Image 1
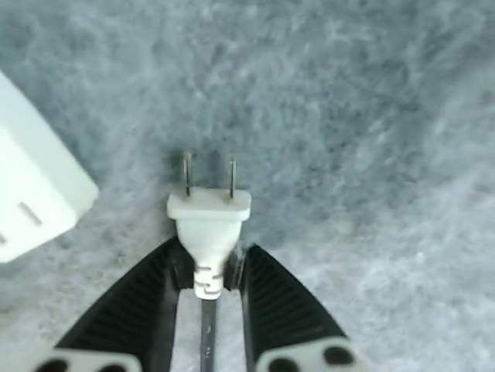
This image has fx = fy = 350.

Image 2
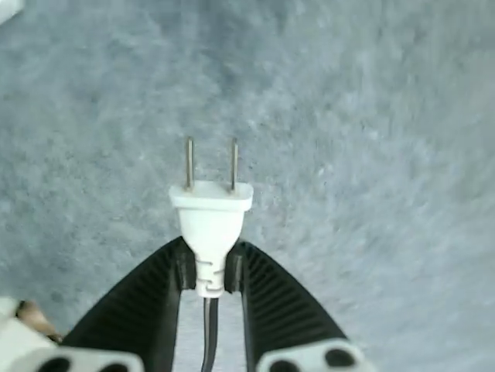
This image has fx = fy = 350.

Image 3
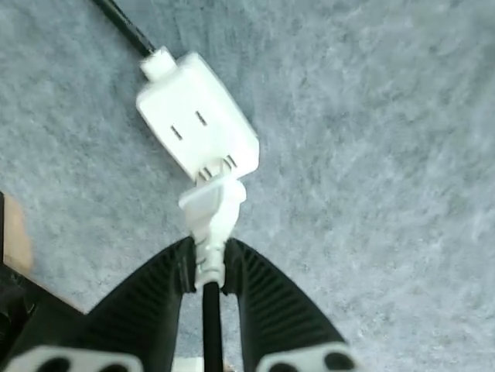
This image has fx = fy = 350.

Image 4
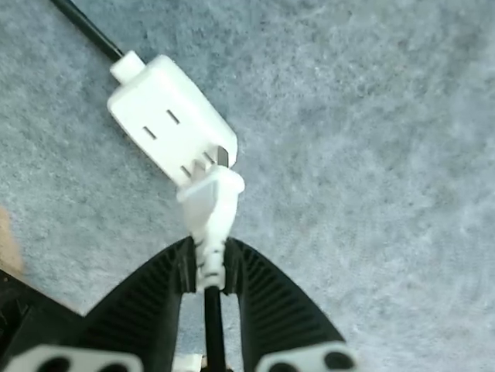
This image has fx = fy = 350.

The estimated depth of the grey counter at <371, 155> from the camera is 16.5 centimeters.
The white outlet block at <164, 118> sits 13.4 centimeters from the camera.
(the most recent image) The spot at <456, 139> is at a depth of 15.9 centimeters.
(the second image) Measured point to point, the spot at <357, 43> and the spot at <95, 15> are 13.2 centimeters apart.
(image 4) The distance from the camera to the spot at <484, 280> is 20.9 centimeters.
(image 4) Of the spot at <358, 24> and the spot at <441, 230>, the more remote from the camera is the spot at <441, 230>.
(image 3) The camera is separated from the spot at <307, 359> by 7.7 centimeters.
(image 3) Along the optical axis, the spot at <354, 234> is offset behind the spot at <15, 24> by 5.4 centimeters.
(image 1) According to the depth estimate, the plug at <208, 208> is 10.2 centimeters from the camera.
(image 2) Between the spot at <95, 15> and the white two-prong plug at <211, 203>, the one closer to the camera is the white two-prong plug at <211, 203>.
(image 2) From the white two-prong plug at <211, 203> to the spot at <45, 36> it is 12.9 centimeters.
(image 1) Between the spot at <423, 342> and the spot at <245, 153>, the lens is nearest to the spot at <245, 153>.
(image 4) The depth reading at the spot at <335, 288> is 22.0 centimeters.
